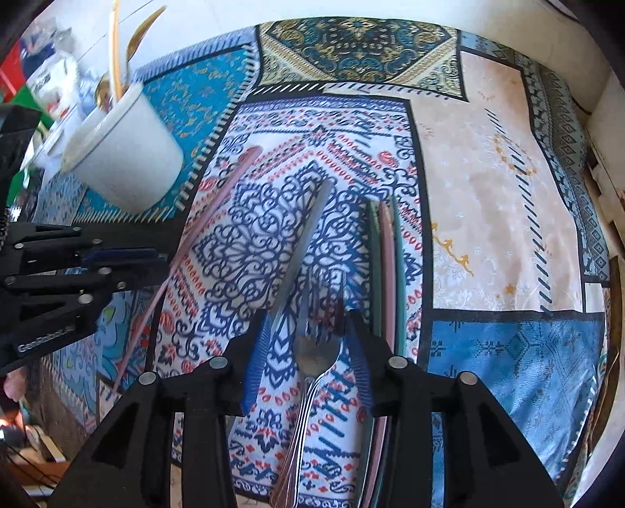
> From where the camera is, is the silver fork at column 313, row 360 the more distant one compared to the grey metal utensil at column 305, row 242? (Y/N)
N.
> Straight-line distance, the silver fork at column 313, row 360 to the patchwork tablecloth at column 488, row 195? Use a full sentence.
The patchwork tablecloth at column 488, row 195 lies at a distance from the silver fork at column 313, row 360 of about 16.8 centimetres.
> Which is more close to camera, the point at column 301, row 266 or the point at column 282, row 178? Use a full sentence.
Of the point at column 301, row 266 and the point at column 282, row 178, the lower depth value goes to the point at column 301, row 266.
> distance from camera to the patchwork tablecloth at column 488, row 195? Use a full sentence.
The z-distance from the camera to the patchwork tablecloth at column 488, row 195 is 13.8 centimetres.
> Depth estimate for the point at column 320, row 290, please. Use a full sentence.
The distance from the camera to the point at column 320, row 290 comes out to 13.5 centimetres.
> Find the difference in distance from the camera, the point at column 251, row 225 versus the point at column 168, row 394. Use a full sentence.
From the viewpoint, the point at column 251, row 225 is farther than the point at column 168, row 394 by approximately 9.5 centimetres.
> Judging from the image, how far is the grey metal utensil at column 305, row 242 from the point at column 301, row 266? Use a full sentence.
The distance from the grey metal utensil at column 305, row 242 to the point at column 301, row 266 is 1.5 centimetres.
